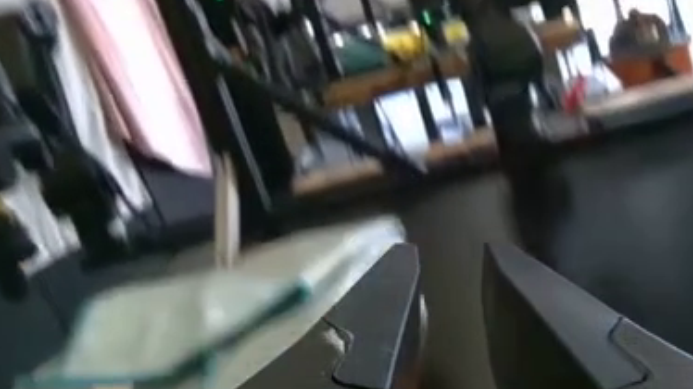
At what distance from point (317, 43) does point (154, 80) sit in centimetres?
189.7

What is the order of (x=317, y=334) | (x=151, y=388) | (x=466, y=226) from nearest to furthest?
(x=317, y=334) < (x=151, y=388) < (x=466, y=226)

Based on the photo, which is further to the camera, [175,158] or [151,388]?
[175,158]

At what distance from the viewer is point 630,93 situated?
78.9cm

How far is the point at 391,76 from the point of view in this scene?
182.9 cm

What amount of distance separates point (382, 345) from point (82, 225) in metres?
0.90

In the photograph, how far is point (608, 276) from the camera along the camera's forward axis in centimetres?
44.4

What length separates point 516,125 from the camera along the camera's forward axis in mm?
729

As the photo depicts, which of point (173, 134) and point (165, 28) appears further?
point (173, 134)

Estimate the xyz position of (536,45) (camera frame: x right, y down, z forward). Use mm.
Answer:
(223, -174, 682)

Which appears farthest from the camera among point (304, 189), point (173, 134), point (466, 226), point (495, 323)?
point (173, 134)

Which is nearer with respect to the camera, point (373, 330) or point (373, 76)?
point (373, 330)

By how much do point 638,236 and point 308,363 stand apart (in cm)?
48.8

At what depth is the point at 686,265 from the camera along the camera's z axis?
421 millimetres

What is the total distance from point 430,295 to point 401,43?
1.65m

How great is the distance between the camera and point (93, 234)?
892 millimetres

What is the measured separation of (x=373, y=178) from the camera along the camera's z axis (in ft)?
2.69

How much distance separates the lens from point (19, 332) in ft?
8.83

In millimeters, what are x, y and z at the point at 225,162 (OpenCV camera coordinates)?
(-155, -43, 803)

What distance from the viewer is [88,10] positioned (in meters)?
3.46

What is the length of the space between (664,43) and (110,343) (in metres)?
3.14

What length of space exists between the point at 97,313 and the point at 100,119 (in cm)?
331.6

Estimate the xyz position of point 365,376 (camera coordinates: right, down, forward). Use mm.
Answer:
(2, 18, 62)
